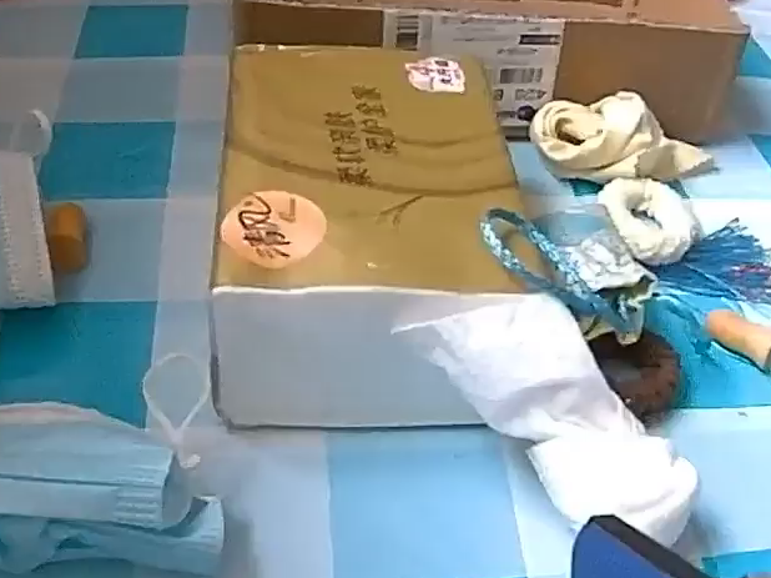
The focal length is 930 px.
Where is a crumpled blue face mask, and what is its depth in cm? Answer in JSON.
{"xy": [82, 494], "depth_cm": 22.8}
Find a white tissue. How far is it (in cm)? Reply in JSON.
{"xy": [569, 413], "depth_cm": 24.1}
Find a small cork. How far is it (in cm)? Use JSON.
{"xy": [70, 222], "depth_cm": 33.6}
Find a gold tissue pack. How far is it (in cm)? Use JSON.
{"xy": [363, 201], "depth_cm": 26.7}
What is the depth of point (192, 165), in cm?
37.9
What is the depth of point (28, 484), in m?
0.231
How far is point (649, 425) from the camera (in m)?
0.284
